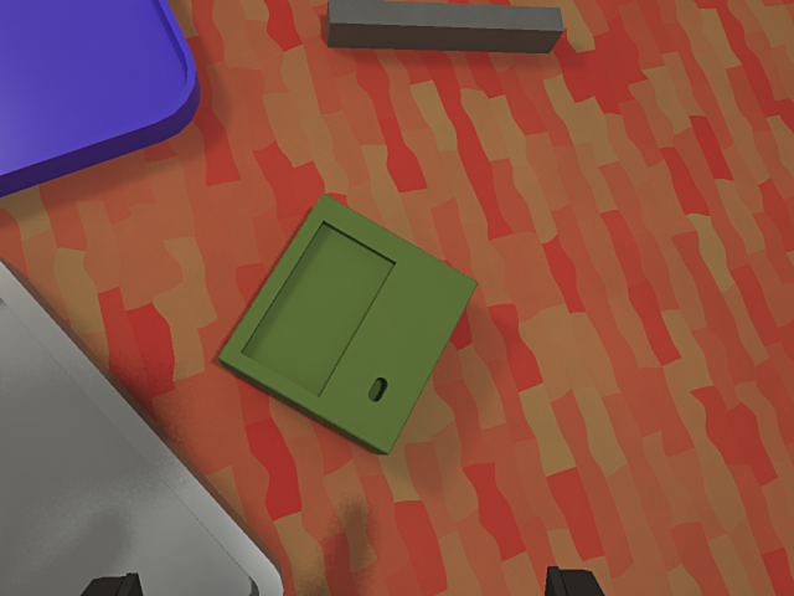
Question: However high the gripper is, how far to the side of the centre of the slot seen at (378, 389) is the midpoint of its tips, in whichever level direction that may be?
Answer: approximately 0.05 m

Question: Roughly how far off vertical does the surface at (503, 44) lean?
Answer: approximately 0 degrees

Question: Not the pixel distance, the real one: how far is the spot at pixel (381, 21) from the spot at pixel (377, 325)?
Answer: approximately 0.13 m

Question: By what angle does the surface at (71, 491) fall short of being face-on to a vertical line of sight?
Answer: approximately 0 degrees

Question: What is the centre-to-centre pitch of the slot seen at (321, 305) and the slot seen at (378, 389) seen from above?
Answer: approximately 0.03 m

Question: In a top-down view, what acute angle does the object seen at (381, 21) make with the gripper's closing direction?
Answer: approximately 4 degrees

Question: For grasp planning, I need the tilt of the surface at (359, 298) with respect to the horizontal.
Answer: approximately 0 degrees

